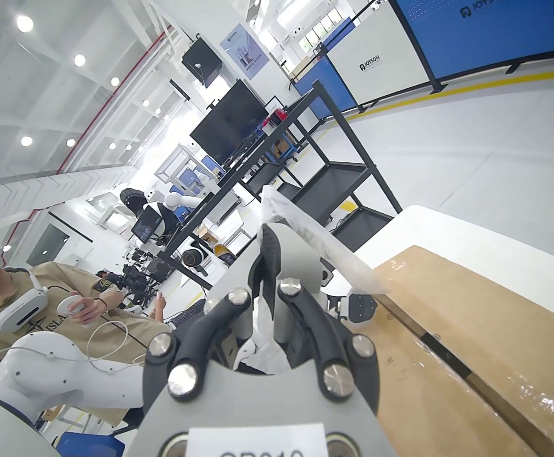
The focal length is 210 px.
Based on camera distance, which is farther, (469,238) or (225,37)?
(225,37)

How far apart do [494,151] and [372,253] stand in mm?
1367

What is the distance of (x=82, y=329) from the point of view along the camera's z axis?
728 mm

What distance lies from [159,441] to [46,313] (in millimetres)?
1049

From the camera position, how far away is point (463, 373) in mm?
222

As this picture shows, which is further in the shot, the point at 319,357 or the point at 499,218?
the point at 499,218

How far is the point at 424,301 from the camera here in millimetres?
295

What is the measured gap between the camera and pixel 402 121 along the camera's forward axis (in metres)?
2.195

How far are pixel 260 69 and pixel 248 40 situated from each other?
47.0 cm

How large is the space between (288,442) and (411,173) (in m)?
1.977

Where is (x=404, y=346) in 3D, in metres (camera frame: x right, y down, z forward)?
(0.182, 0.170, 0.278)

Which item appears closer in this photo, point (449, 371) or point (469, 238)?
point (449, 371)

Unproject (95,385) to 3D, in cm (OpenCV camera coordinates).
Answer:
(-33.8, 30.8, 36.7)

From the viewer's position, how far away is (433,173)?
4.814ft

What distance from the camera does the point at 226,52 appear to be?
3.326 metres

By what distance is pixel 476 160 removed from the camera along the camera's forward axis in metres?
1.278

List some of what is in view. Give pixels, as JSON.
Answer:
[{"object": "clear plastic strip", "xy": [310, 244]}]

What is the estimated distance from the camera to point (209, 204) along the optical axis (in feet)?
2.274
